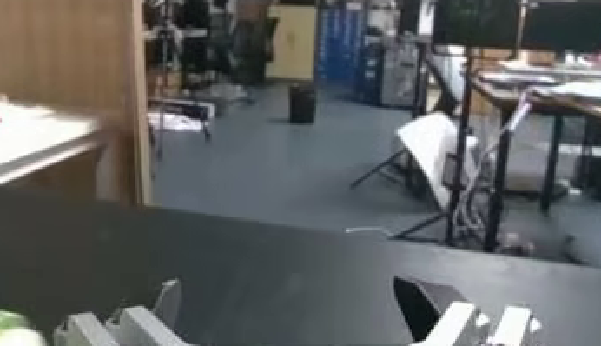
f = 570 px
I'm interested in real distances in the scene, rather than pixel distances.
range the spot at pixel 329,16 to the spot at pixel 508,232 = 4.91 m
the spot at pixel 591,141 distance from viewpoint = 3.69 m
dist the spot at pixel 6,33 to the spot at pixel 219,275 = 1.29 m
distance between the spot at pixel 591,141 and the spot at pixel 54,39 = 3.32 m
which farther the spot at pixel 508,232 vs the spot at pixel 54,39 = the spot at pixel 508,232
